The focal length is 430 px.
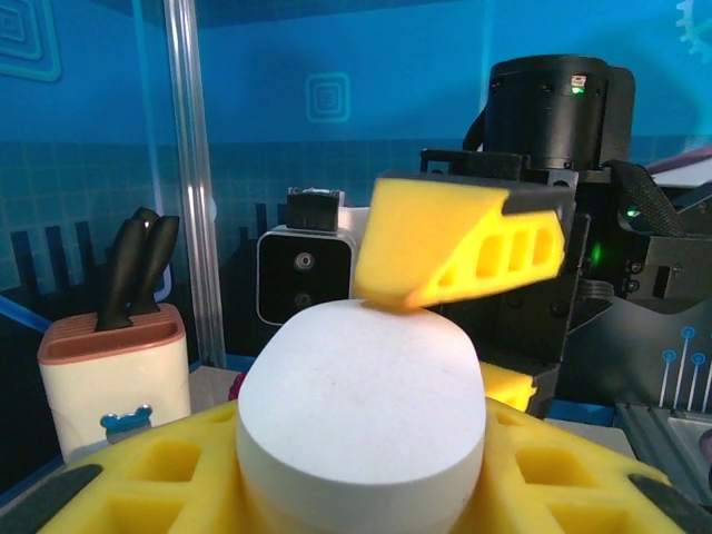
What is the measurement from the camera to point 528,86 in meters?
0.20

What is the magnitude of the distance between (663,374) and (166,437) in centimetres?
76.5

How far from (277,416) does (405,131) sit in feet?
2.19

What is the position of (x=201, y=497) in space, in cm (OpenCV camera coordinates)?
(-2.0, 3.0, 5.6)

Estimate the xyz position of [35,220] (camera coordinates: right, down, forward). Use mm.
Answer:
(-405, -57, 541)

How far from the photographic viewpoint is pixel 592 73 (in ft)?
0.65

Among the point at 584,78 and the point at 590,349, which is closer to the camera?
the point at 584,78

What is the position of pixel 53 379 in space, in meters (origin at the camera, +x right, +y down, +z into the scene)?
(-0.276, 0.104, 0.391)

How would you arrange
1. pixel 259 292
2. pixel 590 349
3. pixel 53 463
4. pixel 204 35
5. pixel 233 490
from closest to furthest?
pixel 233 490
pixel 259 292
pixel 53 463
pixel 590 349
pixel 204 35

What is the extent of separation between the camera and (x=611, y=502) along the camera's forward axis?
0.180 ft

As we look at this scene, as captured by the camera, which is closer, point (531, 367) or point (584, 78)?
point (531, 367)

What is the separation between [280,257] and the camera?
187 millimetres

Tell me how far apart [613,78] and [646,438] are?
56.3cm

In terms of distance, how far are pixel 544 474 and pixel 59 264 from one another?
66.4cm

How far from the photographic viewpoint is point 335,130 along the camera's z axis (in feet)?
2.33

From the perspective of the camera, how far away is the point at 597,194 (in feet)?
0.75

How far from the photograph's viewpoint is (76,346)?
0.42 metres

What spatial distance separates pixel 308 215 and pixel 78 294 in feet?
1.83

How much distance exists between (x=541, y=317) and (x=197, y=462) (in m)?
0.12

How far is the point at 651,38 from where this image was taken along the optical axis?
559mm

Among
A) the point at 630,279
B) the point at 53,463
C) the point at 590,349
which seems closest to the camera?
the point at 630,279

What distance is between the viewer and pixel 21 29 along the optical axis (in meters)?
0.51
